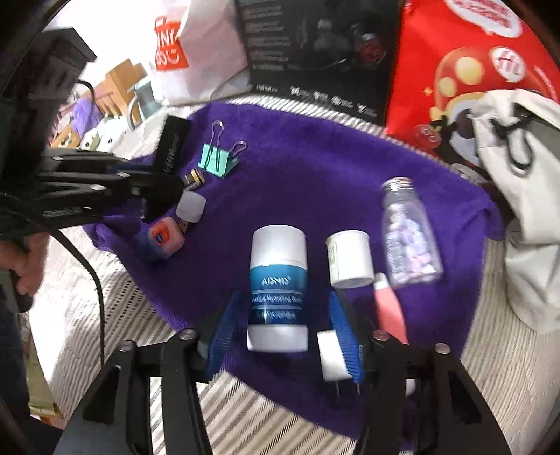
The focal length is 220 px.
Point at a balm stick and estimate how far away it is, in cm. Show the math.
Position in the image: (278, 287)
Endpoints: (250, 289), (306, 289)
Size in the image = 306 − 250 = 56 px
Actual size ≈ 3.2 cm
Depth = focal length × actual size / size in the image = 220 × 3.2 / 56 = 12.6 cm
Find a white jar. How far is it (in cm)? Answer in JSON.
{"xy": [350, 259], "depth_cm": 12.6}
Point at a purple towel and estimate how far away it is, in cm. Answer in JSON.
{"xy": [315, 168], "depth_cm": 19.6}
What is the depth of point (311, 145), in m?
0.200
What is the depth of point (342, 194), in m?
0.180
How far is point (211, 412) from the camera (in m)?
0.114
